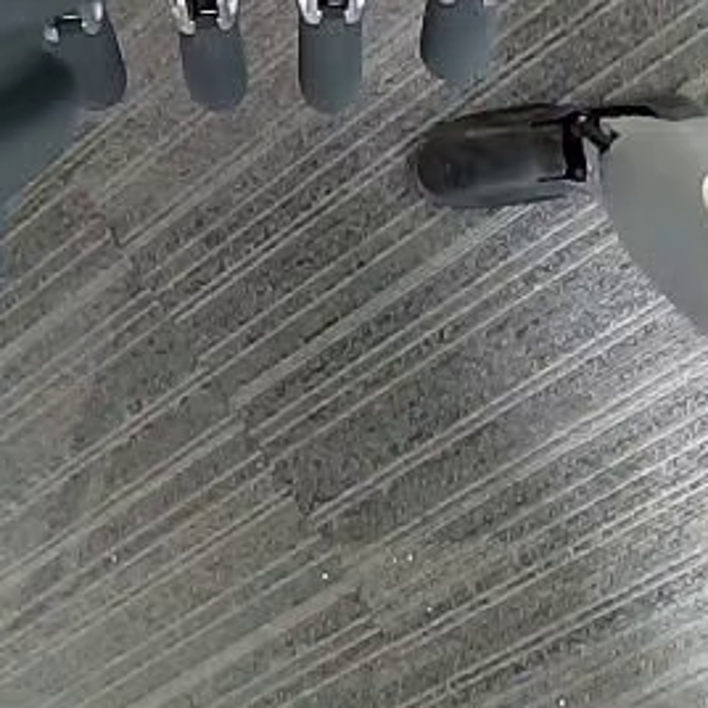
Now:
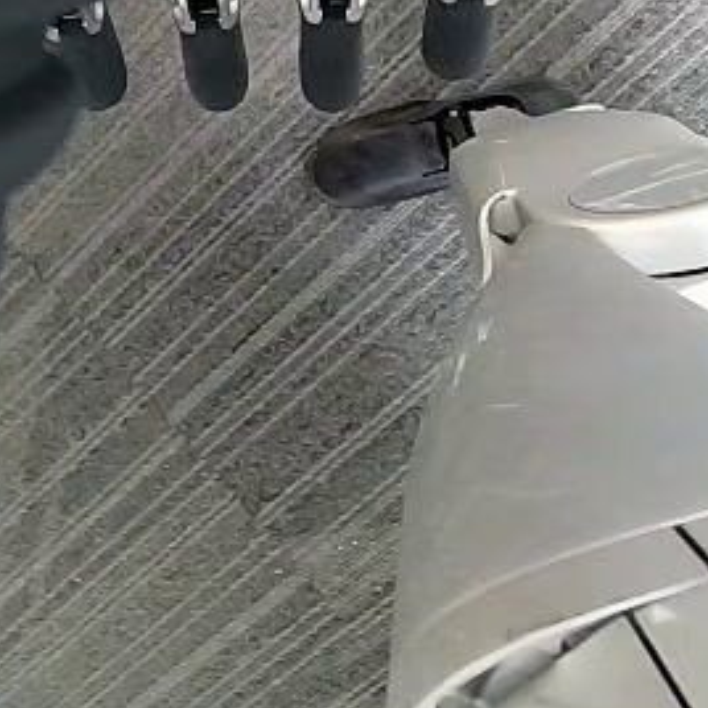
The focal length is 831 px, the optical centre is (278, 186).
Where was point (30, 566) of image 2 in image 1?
[66, 537]
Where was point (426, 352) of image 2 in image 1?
[511, 368]
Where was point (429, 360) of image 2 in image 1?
[515, 375]
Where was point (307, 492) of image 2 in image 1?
[366, 498]
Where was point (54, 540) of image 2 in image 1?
[94, 513]
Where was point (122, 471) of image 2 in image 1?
[174, 452]
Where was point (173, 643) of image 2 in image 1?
[202, 636]
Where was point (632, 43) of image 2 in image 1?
out of view
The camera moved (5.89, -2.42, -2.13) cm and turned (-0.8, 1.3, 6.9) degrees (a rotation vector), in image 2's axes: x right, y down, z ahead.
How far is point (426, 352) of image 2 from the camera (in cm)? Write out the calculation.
Match in image 1: (511, 368)
Lens distortion: small
With the camera's turn undone = (511, 368) rotated by (0.8, -1.3, -6.9) degrees = (509, 327)
Disparity in x = 509 - 426 = 83 px
Pixels from centre = 509 - 278 = 231 px
Depth = (focal length * move right - pixels from centre * move ahead) / disparity = (831 * 5.89 - 231 * (-2.13)) / 83 = (4894.59 - (-492.03)) / 83 = 5386.62 / 83 = 64.9 cm
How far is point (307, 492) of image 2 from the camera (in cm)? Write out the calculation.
Match in image 1: (366, 498)
Lens distortion: small
With the camera's turn undone = (366, 498) rotated by (0.8, -1.3, -6.9) degrees = (382, 472)
Disparity in x = 382 - 307 = 75 px
Pixels from centre = 382 - 278 = 104 px
Depth = (focal length * move right - pixels from centre * move ahead) / disparity = (831 * 5.89 - 104 * (-2.13)) / 75 = (4894.59 - (-221.52)) / 75 = 5116.11 / 75 = 68.2 cm
